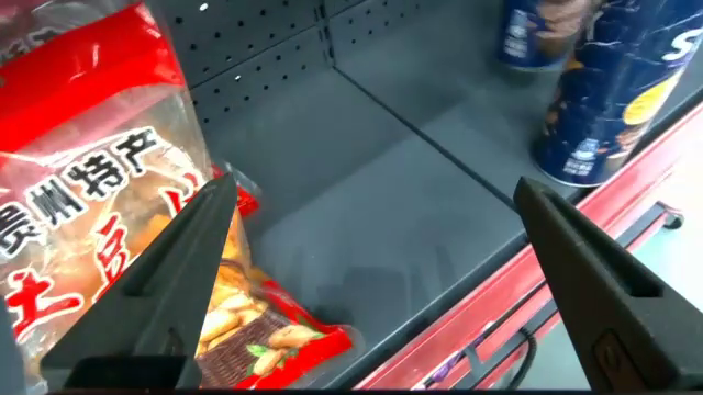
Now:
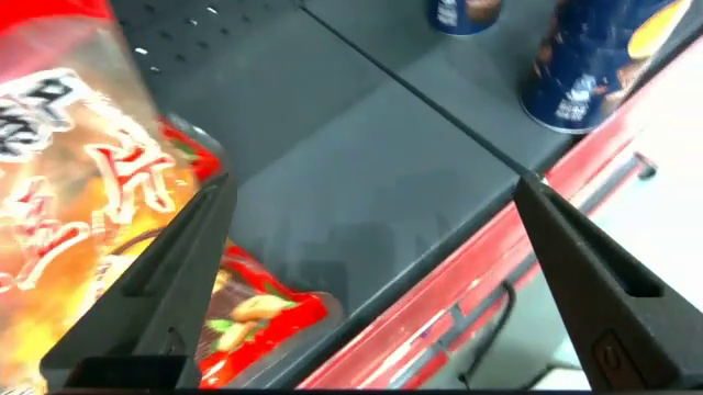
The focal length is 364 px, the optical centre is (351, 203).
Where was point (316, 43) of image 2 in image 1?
[347, 99]
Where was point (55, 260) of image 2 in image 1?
hidden
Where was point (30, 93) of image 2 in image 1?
[121, 146]
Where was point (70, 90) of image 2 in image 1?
[151, 143]
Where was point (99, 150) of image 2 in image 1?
[169, 193]
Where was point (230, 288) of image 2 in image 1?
[268, 317]
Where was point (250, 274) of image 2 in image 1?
[285, 306]
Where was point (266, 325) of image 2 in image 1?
[296, 353]
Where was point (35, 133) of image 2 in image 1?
[120, 177]
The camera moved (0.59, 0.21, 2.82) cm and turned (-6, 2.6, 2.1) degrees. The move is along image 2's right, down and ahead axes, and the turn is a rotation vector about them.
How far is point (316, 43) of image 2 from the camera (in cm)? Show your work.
In image 1: (347, 99)
Lens distortion: small
Corrected for the turn = (347, 99) rotated by (6, -2.6, -2.1) degrees = (325, 57)
Shift in y = 57 - 43 = 14 px
Pixels from centre = 57 - 203 = -146 px
Depth = (focal length × move down - pixels from centre × move ahead) / shift = (364 × 0.21 - (-146) × 2.82) / 14 = (76.44 - (-411.72)) / 14 = 488.16 / 14 = 34.9 cm
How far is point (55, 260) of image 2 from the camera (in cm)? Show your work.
In image 1: hidden, so can't triangulate
Depth ≈ 17.4 cm
